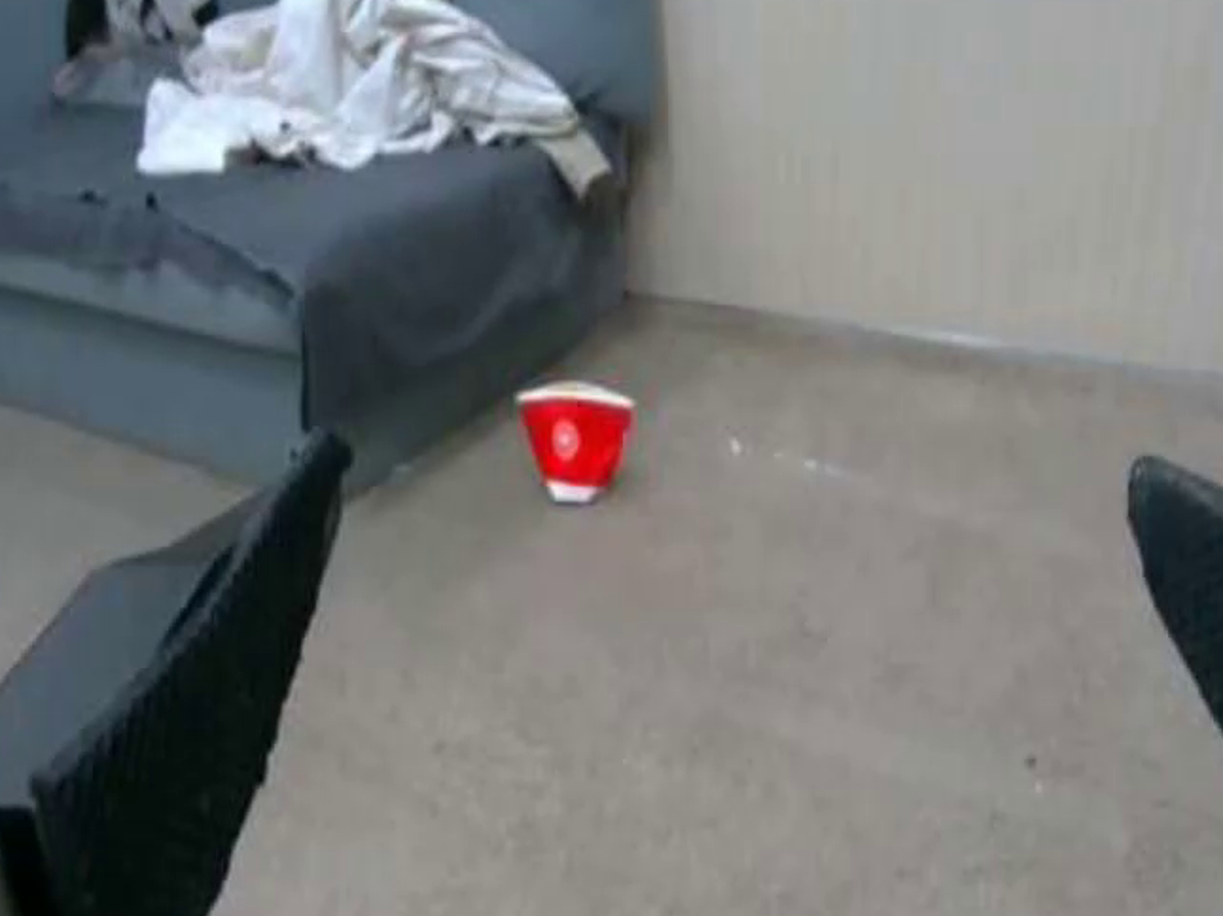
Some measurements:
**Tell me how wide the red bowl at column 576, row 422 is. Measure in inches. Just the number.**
5

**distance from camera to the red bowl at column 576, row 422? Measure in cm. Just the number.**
115

